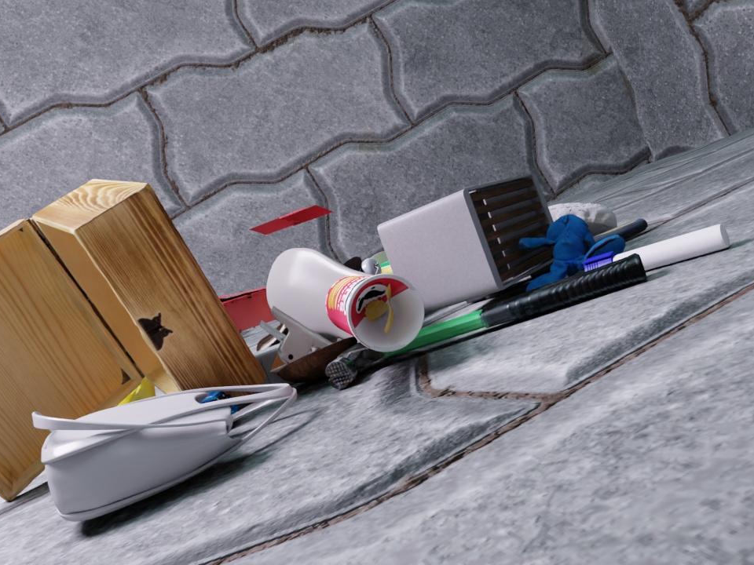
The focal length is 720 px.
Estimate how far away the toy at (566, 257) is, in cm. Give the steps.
Edge pixels: (526, 287), (625, 241)
Real span ≈ 12.5 cm
Apparent span = √((625 - 526)² + (287 - 241)²) = 109 px
Depth = focal length × real span / apparent span = 720 × 12.5 / 109 = 82.6 cm
